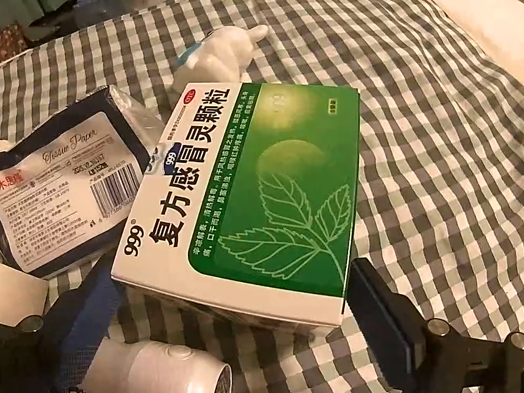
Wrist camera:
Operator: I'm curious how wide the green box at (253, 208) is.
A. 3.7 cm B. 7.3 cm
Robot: B.
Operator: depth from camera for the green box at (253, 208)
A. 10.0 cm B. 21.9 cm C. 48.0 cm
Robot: A.
